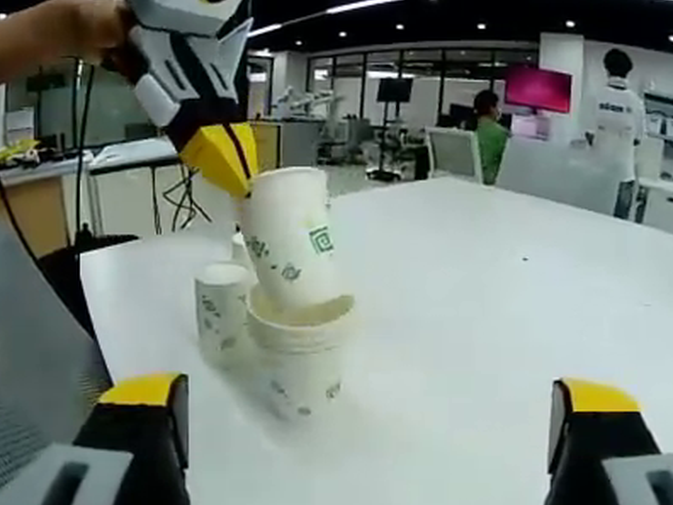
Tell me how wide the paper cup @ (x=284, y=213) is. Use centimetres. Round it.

5

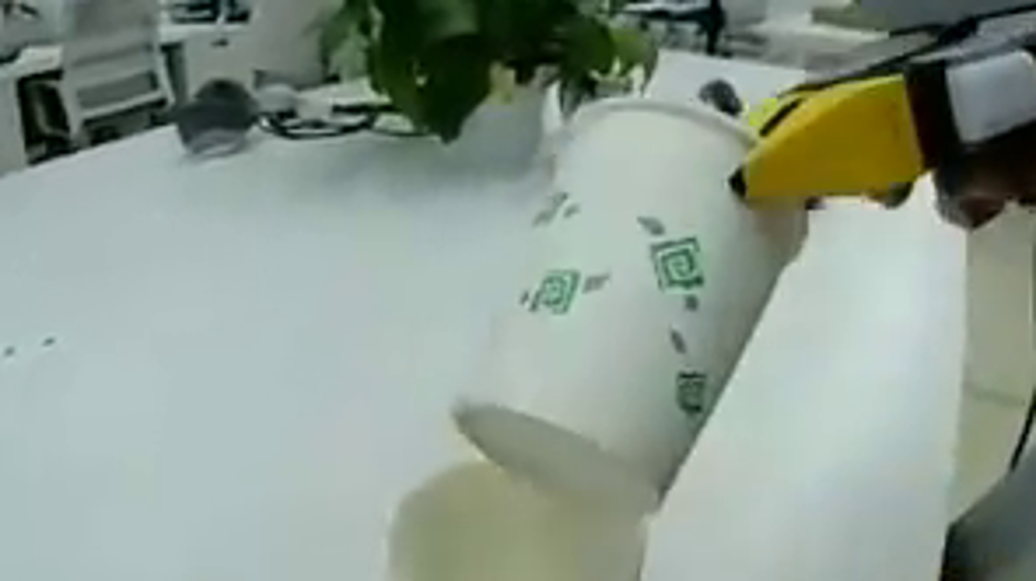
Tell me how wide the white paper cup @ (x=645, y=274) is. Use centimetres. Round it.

5

